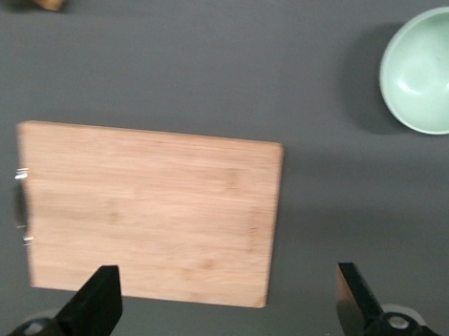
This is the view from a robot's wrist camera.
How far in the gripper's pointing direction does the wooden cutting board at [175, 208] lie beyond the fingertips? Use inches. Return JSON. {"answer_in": 12.7}
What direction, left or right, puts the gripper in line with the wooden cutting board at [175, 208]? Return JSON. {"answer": "left"}
